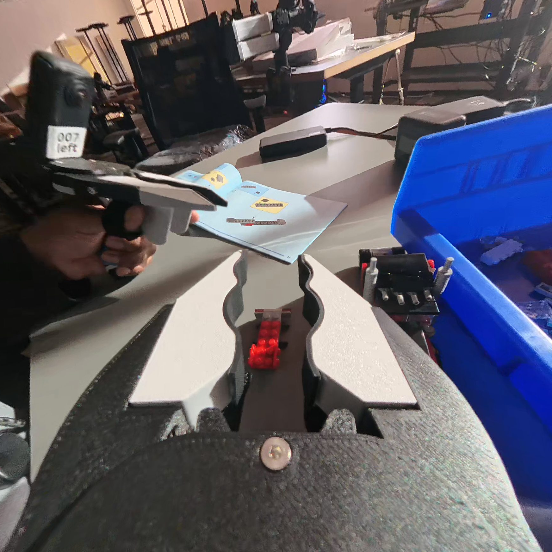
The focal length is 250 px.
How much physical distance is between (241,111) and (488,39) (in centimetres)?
226.3

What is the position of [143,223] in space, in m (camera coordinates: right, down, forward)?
(-0.129, -0.051, 0.251)

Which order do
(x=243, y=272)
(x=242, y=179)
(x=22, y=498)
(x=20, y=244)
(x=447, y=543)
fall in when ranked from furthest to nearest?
1. (x=242, y=179)
2. (x=20, y=244)
3. (x=22, y=498)
4. (x=243, y=272)
5. (x=447, y=543)

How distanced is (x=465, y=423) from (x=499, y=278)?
0.667 feet

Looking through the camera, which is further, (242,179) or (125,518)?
(242,179)

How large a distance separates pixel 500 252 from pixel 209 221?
1.071ft

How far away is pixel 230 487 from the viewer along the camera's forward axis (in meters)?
0.045

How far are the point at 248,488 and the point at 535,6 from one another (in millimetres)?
3082

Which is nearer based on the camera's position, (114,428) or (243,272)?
(114,428)

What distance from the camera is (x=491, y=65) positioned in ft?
6.933

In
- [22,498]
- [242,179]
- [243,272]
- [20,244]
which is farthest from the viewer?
[242,179]

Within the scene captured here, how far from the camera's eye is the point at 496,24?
1.891 m

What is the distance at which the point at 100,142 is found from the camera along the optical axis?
9.246 feet

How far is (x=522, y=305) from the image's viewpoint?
183 mm

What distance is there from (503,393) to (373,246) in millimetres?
157

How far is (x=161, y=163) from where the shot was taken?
37.87 inches

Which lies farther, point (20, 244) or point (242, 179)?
point (242, 179)

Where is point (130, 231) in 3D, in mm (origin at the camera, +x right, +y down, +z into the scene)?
(-141, -43, 249)

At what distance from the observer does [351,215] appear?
1.028 feet

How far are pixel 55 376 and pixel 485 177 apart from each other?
402mm

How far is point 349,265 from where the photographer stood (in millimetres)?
253

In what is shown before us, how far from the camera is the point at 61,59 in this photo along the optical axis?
218mm

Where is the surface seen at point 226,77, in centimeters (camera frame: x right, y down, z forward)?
(-22.9, -91.1, 118.1)
